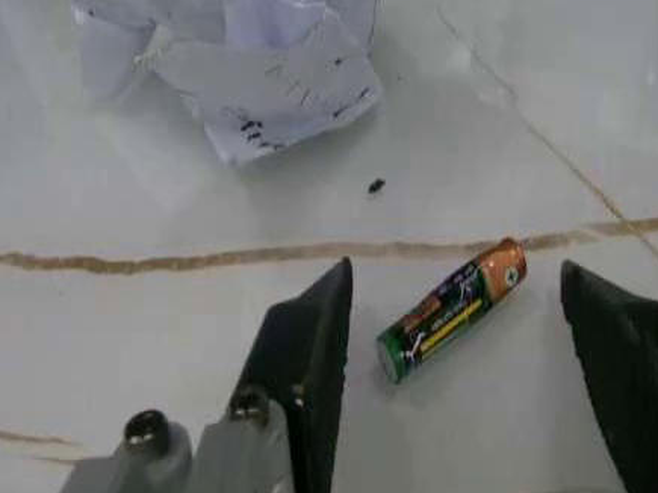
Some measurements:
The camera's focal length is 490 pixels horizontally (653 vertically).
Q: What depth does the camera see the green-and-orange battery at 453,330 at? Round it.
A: 13 cm
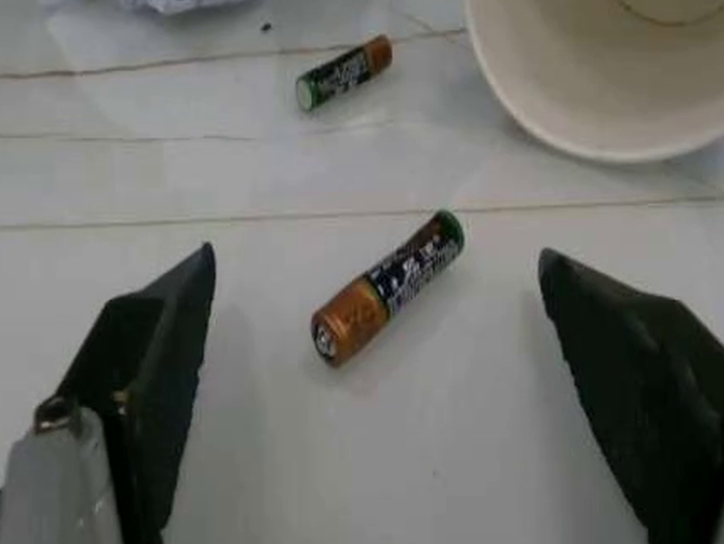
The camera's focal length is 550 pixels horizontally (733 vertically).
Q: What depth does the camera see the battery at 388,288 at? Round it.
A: 13 cm
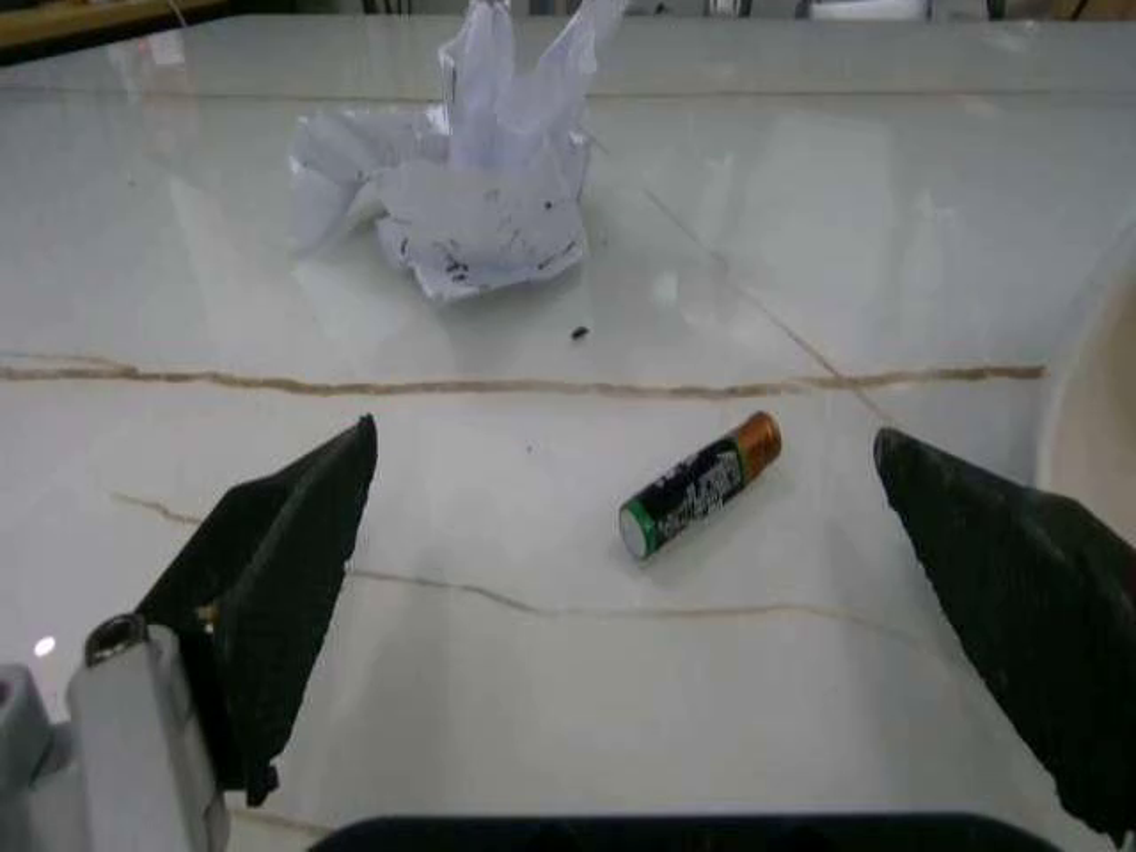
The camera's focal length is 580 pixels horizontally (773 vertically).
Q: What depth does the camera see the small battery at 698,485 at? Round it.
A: 13 cm
